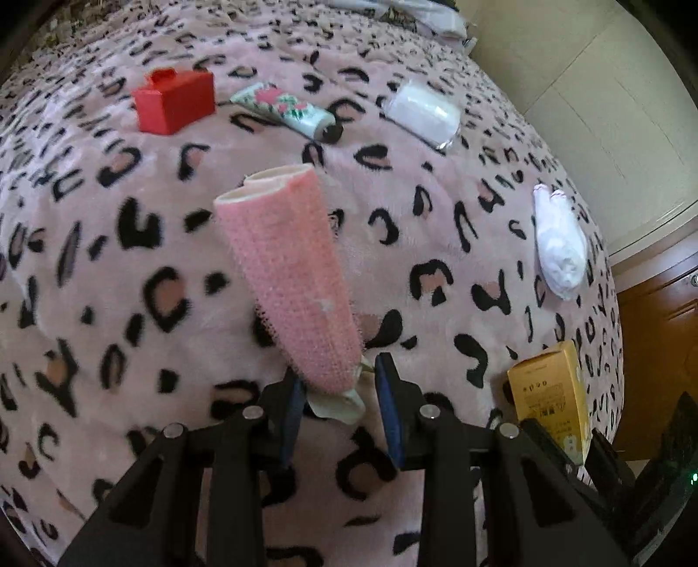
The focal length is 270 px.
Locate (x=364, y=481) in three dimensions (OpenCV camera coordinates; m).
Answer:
(0.012, 0.102, 0.118)

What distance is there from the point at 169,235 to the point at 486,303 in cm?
21.2

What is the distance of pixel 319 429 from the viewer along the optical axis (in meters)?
0.124

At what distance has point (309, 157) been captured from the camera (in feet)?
0.541

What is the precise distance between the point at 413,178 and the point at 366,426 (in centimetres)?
17.0

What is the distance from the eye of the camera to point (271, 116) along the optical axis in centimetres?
17.1

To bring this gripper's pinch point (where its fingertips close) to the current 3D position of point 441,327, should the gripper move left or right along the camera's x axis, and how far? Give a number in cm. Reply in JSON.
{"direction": "right", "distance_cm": 6.5}

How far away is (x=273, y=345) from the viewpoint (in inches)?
5.04

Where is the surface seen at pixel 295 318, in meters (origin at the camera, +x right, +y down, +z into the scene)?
(-0.012, 0.007, 0.071)

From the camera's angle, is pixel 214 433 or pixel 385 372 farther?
pixel 385 372

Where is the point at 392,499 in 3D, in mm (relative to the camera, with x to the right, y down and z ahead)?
(29, 117, 116)

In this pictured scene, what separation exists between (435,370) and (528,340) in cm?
10.9

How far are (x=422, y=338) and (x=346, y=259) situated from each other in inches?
2.62

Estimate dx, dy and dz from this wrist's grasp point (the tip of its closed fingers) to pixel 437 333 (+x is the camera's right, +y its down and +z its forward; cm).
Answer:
(6.1, -0.9, 3.1)

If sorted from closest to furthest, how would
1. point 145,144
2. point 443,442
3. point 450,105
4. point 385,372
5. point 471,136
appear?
point 443,442 → point 385,372 → point 145,144 → point 450,105 → point 471,136

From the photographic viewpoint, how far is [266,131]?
16.3 cm

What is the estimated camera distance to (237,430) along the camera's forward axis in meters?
0.067

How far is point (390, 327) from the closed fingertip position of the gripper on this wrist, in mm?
39

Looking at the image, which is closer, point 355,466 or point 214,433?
point 214,433

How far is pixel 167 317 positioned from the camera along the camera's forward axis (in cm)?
11.5

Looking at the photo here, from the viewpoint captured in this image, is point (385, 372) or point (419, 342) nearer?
point (385, 372)

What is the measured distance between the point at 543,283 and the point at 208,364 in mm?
289

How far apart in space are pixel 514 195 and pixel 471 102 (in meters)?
0.211

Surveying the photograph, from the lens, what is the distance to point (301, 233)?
2.29 inches

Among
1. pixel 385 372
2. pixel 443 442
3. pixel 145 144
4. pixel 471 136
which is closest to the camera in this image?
pixel 443 442

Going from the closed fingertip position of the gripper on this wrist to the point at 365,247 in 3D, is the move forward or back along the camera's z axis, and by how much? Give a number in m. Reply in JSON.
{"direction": "forward", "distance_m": 0.029}

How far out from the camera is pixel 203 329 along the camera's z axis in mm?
119
